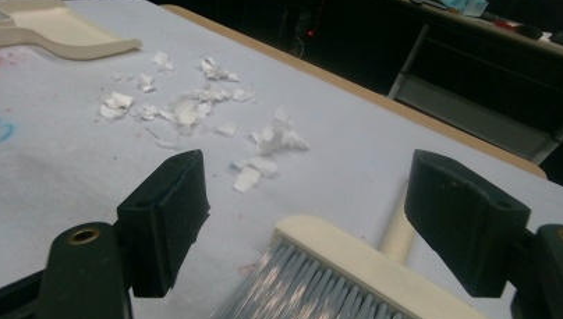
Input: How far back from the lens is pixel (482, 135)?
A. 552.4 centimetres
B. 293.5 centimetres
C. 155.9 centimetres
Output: C
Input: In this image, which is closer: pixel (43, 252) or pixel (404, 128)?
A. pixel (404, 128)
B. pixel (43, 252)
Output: B
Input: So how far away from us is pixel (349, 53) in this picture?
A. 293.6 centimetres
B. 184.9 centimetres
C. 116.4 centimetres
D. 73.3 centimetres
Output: B
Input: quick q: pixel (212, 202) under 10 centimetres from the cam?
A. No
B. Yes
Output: A
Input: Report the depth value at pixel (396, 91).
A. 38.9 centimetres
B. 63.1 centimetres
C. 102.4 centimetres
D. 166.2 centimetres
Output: D
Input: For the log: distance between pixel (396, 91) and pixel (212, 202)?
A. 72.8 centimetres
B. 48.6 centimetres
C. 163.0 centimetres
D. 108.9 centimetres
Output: C
